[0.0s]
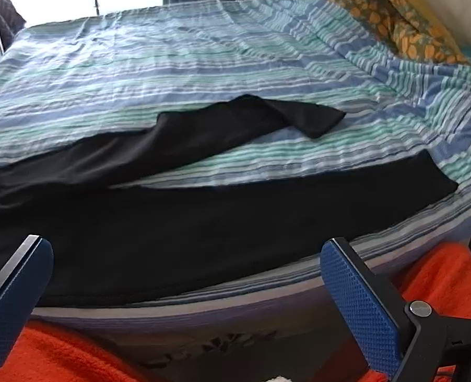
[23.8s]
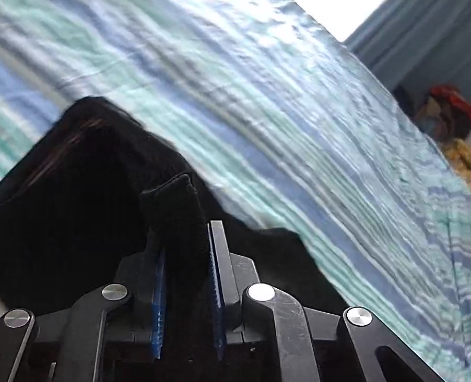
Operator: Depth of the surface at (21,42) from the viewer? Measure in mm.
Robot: About 285 millimetres.
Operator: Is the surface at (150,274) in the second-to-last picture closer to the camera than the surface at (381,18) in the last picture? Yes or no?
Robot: Yes.
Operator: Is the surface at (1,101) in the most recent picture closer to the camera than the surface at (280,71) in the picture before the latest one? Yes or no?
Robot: Yes.
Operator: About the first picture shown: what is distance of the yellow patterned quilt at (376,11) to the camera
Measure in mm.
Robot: About 1064 millimetres.
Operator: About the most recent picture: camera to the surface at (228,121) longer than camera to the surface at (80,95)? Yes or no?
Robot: Yes.
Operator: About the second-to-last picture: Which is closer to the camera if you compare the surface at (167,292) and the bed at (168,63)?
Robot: The surface at (167,292).
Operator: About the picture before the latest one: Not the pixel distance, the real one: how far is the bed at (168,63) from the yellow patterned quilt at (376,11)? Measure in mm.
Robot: About 861 millimetres.
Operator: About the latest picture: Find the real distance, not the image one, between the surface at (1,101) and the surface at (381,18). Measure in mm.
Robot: About 2461 millimetres.
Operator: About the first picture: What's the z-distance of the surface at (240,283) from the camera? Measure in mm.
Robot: About 440 millimetres.
